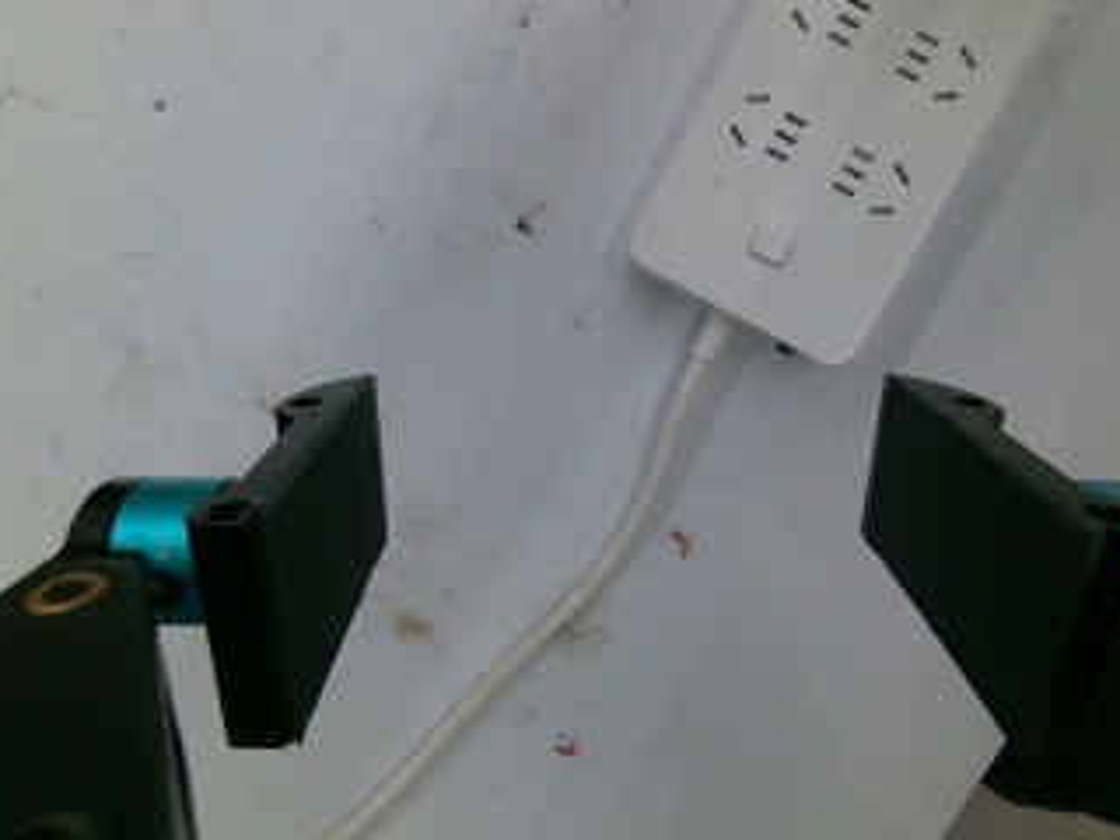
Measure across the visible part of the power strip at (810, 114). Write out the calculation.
Physical size ≈ 8.4 cm
Edges: (723, 68), (948, 188)
Apparent size = sqrt((948 - 723)^2 + (188 - 68)^2) = 255 px
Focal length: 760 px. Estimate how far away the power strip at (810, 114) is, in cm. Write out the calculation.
Distance = focal length * physical size / apparent size = 760 * 8.4 / 255 = 25.0 cm
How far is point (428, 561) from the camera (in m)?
0.30
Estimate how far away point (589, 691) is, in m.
0.30
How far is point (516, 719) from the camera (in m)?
0.30
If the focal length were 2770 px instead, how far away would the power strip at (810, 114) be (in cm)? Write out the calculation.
Distance = focal length * physical size / apparent size = 2770 * 8.4 / 255 = 91.2 cm
